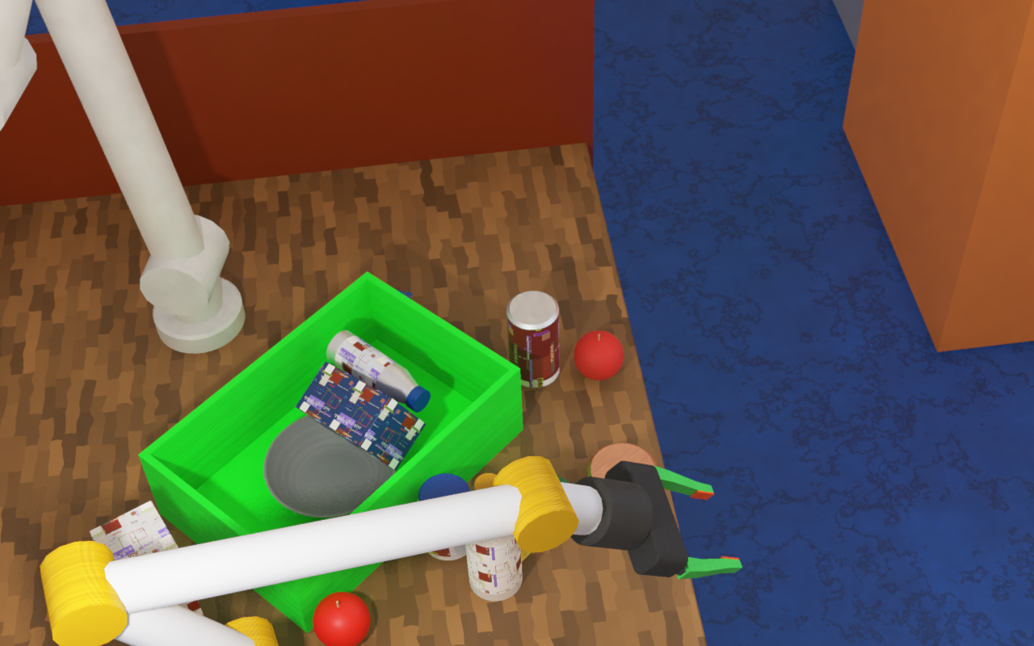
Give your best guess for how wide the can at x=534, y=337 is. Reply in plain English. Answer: Approximately 0.06 meters.
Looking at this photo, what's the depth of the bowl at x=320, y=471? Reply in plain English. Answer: The camera is 1.84 meters from the bowl at x=320, y=471.
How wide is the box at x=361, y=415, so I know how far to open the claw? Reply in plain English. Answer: I'd estimate 0.07 meters.
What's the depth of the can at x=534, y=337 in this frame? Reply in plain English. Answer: Maybe 1.84 meters.
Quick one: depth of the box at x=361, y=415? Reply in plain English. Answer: About 1.74 meters from the camera.
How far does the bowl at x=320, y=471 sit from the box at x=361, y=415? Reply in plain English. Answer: It's about 0.14 meters.
